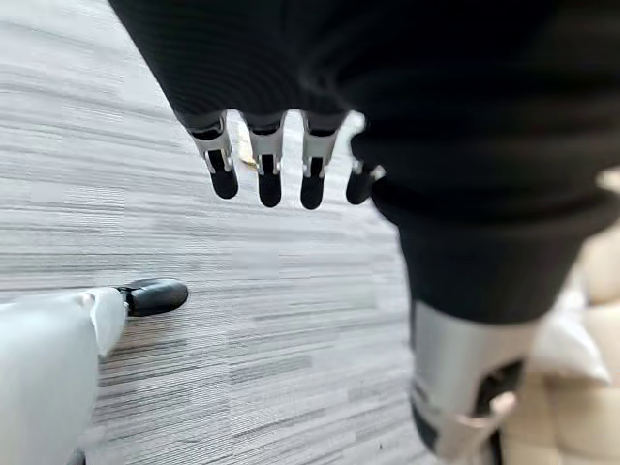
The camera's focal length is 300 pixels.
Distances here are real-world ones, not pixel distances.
**Question:** What is the Euclidean distance between the spot at 101,310 and the spot at 226,378? Roughly is fine.
**Answer:** 0.32 metres

**Question:** The spot at 240,18 — depth? Roughly is fine.
**Answer:** 0.07 metres

**Question:** Camera-to-spot at 384,312 range? Roughly is fine.
**Answer:** 0.83 metres

**Question:** Work out how far the spot at 374,170 is from the camera's viewpoint. Roughly is fine.
**Answer:** 0.12 metres

**Question:** How far into the scene is the spot at 226,378, counting from the camera? Roughly is fine.
**Answer:** 0.60 metres

**Question:** camera to the spot at 164,218 distance pls
Roughly is fine.
**Answer:** 0.59 metres

**Question:** If you measured straight from the spot at 374,170 to the spot at 240,18 with a ruler, what would you get? Roughly is fine.
**Answer:** 0.07 metres

